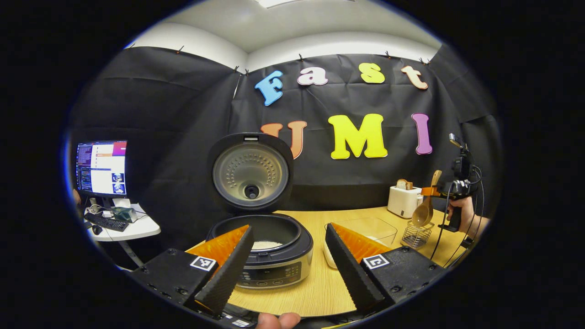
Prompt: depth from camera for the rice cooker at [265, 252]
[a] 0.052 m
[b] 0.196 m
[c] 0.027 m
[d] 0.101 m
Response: [b]

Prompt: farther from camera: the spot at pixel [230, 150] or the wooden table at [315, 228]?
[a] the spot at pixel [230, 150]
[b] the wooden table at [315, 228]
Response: [b]

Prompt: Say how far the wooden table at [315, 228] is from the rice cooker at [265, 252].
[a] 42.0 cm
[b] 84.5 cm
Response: [a]

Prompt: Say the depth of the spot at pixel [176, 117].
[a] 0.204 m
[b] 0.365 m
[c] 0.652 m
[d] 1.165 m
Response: [c]

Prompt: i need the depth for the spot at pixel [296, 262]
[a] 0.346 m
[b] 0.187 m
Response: [b]

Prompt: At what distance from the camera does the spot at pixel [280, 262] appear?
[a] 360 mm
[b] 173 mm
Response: [b]

